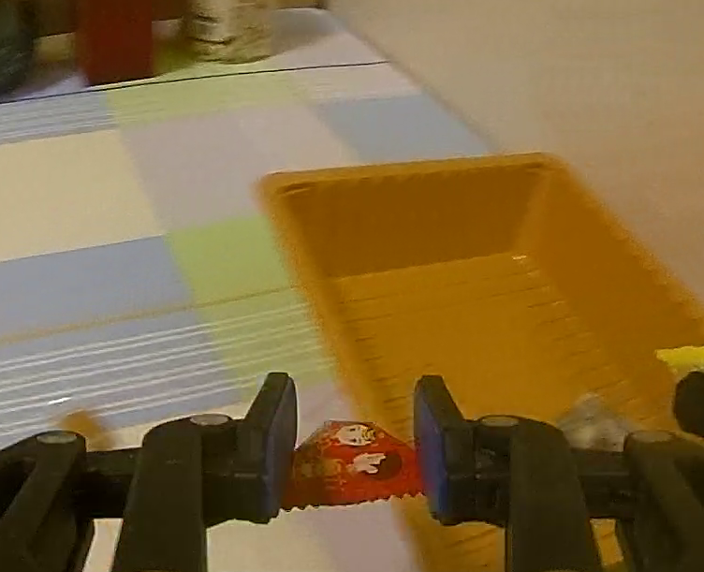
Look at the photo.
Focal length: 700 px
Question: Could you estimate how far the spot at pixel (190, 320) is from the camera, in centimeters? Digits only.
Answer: 39.2

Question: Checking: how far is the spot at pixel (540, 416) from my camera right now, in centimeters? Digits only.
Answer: 37.1

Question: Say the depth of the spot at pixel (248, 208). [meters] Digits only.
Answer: 0.478

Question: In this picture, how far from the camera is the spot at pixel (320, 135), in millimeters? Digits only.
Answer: 562

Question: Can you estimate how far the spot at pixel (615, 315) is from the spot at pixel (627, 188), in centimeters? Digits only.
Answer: 11.4

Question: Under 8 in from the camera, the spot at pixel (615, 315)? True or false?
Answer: false

